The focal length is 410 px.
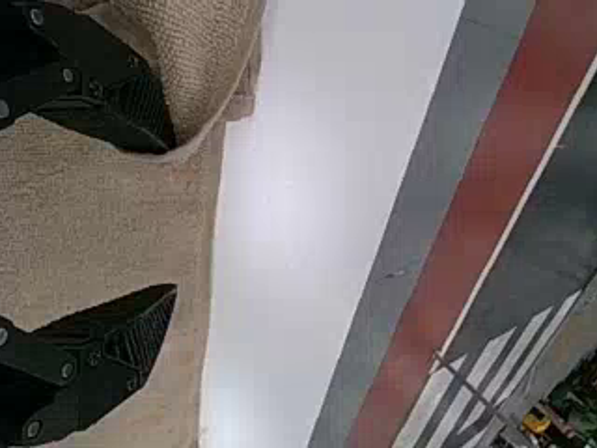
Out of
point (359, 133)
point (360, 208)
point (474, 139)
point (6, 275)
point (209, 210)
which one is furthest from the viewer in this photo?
point (474, 139)

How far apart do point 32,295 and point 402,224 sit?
1.929 m

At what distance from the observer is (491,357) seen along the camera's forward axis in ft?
14.389

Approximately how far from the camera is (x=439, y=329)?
3102mm

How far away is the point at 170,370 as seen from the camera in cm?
34.0

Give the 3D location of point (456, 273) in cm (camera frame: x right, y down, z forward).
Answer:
(109.2, 34.2, 273.8)

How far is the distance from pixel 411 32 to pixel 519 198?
279.3 cm

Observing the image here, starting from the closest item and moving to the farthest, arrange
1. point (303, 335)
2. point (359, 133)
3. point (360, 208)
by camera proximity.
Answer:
point (359, 133) → point (360, 208) → point (303, 335)

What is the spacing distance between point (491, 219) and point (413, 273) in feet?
2.370

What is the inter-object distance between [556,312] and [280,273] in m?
5.961

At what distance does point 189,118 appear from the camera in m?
0.223

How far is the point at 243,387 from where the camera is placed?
442 mm

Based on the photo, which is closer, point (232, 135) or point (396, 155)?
point (232, 135)

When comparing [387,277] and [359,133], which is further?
[387,277]

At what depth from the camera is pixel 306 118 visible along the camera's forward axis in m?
0.300

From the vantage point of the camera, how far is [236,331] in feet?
1.264

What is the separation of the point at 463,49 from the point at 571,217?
2.722 meters

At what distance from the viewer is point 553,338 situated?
5.754 meters

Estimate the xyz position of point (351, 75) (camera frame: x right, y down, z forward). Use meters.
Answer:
(0.040, -0.112, 0.301)

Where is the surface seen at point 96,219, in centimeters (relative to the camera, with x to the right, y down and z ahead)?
(-12.0, -0.3, 24.5)

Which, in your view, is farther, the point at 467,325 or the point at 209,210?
the point at 467,325

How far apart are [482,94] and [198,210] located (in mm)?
1908

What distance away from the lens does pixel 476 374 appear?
14.348 feet
